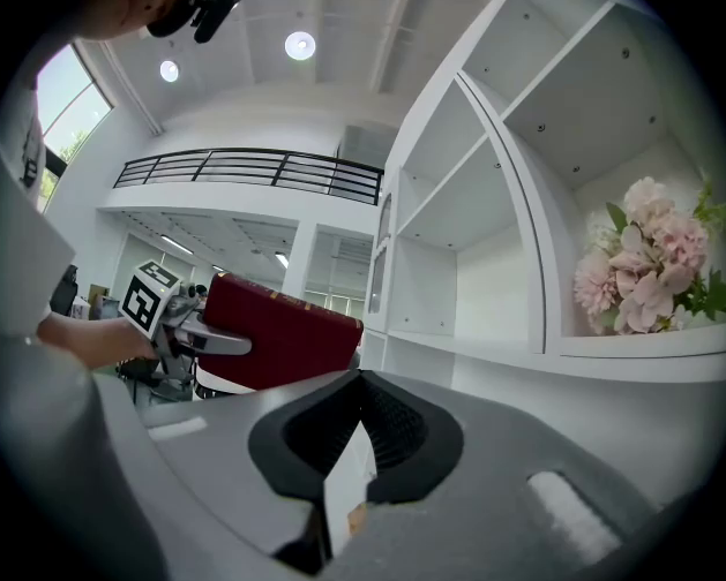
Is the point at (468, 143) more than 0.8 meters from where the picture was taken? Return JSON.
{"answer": false}
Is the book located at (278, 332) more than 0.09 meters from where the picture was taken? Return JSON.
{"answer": true}
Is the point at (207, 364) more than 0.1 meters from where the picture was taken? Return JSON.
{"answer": true}
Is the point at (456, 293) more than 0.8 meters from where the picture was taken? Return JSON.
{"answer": false}
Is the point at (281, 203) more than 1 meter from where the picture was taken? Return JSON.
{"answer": true}
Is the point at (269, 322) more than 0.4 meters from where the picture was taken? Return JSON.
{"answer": false}
